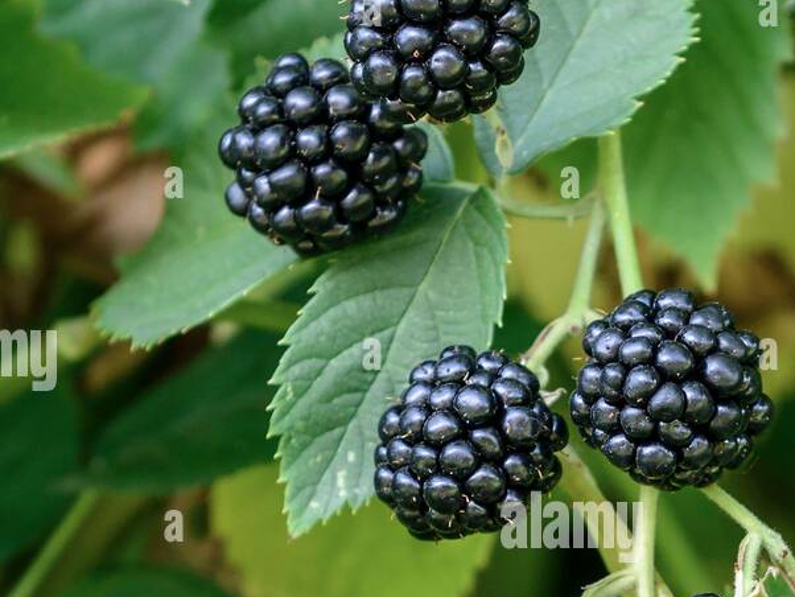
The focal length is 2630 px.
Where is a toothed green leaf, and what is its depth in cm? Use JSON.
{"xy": [380, 340], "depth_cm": 27.6}
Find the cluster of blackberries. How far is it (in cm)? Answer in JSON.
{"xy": [395, 77], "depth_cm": 26.1}
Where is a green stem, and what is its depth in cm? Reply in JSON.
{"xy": [613, 136], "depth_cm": 27.9}
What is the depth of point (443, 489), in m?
0.256
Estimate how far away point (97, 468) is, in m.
0.370
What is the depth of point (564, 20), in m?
0.286
